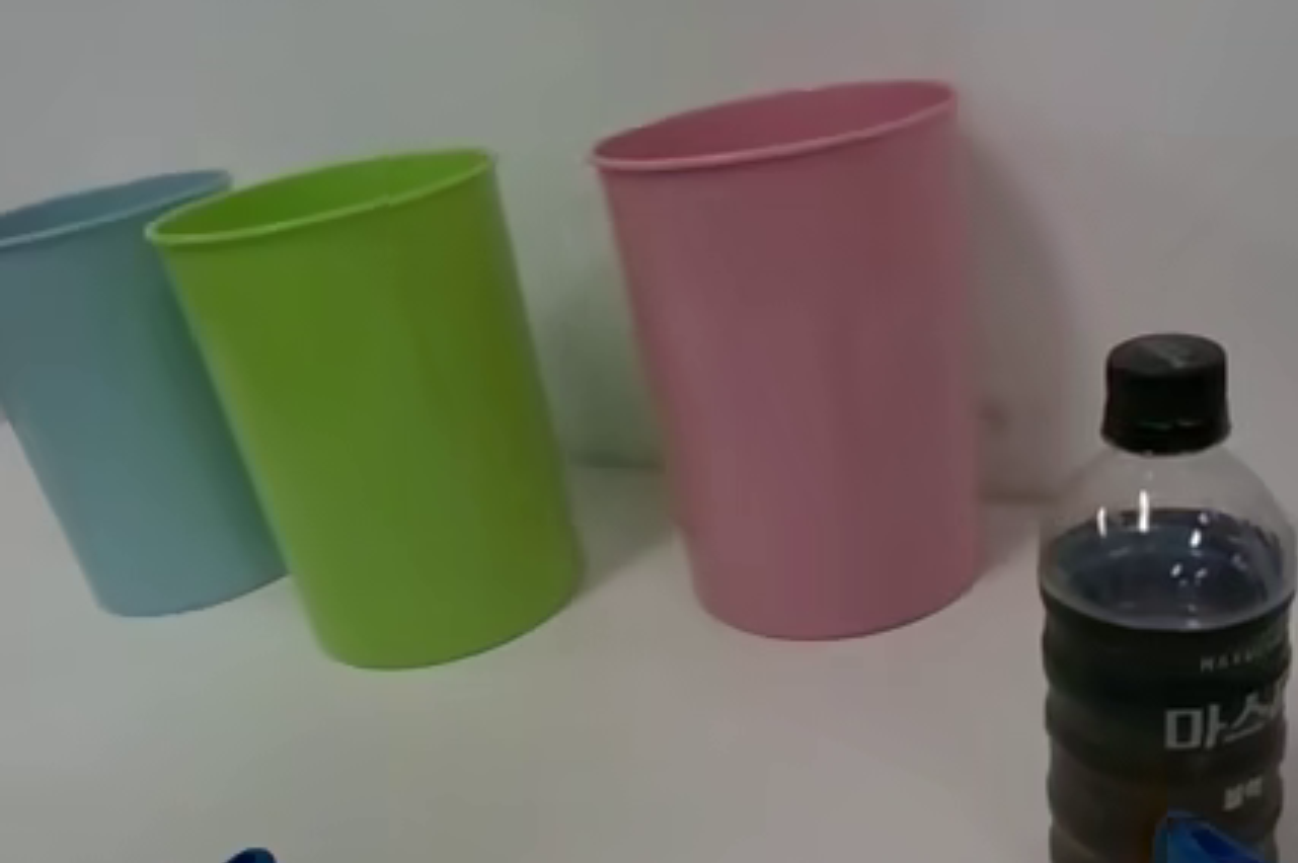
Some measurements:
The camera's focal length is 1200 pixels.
> Tell me which is smaller in real life, the cap at (1147, 393) or the pink bin at (804, 314).
The cap.
> If the pink bin at (804, 314) stays put, which way does the light blue bin at (98, 375) go to reach it, right or left?
Right.
> If the gripper picked up the cap at (1147, 393), would it bring it closer to the camera or farther from the camera to place it at the pink bin at (804, 314)?
Farther.
